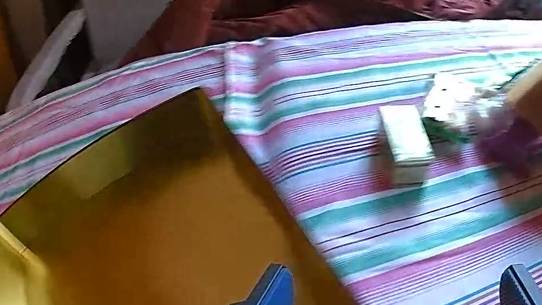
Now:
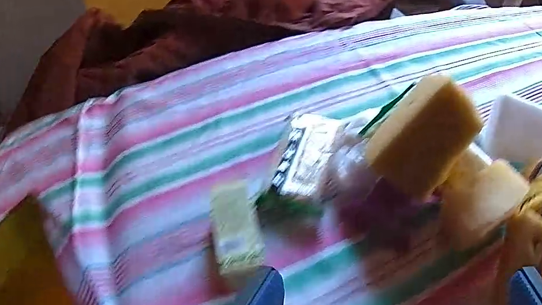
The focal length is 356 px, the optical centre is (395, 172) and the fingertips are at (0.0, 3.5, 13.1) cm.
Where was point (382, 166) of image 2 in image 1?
[524, 105]
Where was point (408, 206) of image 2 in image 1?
[535, 142]
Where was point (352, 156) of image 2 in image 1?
[492, 103]
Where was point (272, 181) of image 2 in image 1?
[428, 113]
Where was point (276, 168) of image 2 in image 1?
[433, 104]
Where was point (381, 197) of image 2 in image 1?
[515, 133]
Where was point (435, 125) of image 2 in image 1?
out of view
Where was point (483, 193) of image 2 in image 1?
out of view
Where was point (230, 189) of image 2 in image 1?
[396, 111]
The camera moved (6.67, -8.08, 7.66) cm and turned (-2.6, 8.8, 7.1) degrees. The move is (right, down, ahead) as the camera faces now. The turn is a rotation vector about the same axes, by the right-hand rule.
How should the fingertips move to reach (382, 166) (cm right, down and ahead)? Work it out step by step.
Match in image 1: (524, 105)
Lens distortion: too large to triangulate
Depth by eye ≈ 23.7 cm
Right of the camera = (x − centre x) × depth ÷ focal length = (382 − 395) × 23.7 ÷ 356 = -0.9 cm
Down from the camera = (y − centre y) × depth ÷ focal length = (166 − 172) × 23.7 ÷ 356 = -0.4 cm
Offset = (right, down, depth) − fingertips = (-0.9, -0.4, 23.7) − (0.0, 3.5, 13.1) = (-0.9, -3.9, 10.6) cm
Would the fingertips close on that exact spot? no
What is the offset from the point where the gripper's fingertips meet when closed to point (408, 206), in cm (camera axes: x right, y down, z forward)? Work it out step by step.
Match in image 1: (535, 142)
Lens distortion: small
Without the rotation = (535, 142) rotated by (2.6, -8.8, -7.1) degrees = (470, 114)
Parallax in y = 114 − 206 = -92 px
Pixels from centre = 114 − 172 = -58 px
Depth = (focal length × move down − pixels from centre × move ahead) ÷ parallax = (356 × (-8.08) − (-58) × 7.66) ÷ (-92) = (-2876.48 − (-444.28)) ÷ (-92) = -2432.2 ÷ (-92) = 26.4 cm
Right of the camera = (x − centre x) × depth ÷ focal length = (408 − 395) × 26.4 ÷ 356 = 1.0 cm
Down from the camera = (y − centre y) × depth ÷ focal length = (206 − 172) × 26.4 ÷ 356 = 2.5 cm
Offset = (right, down, depth) − fingertips = (1.0, 2.5, 26.4) − (0.0, 3.5, 13.1) = (1.0, -1.0, 13.3) cm
Would the fingertips close on that exact spot? no
